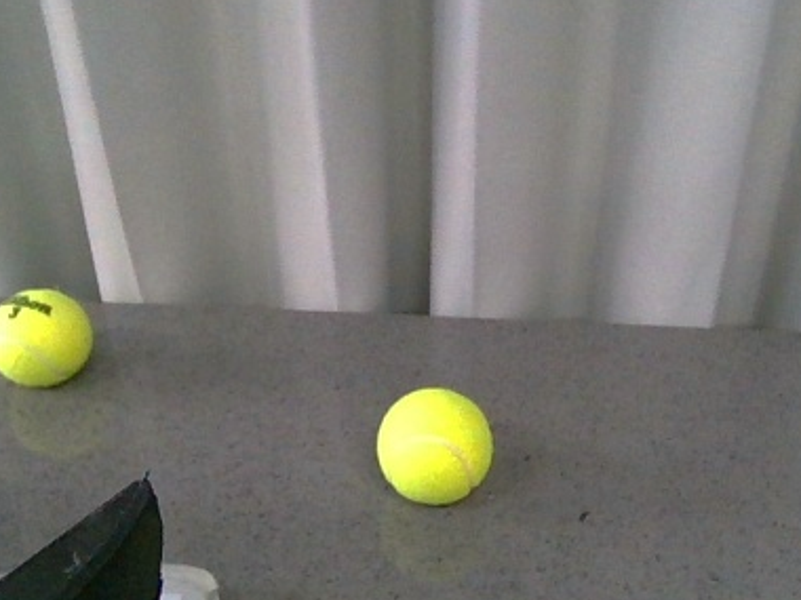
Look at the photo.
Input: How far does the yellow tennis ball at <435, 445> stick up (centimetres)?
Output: approx. 6.2 cm
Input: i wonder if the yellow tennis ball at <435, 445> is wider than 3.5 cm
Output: yes
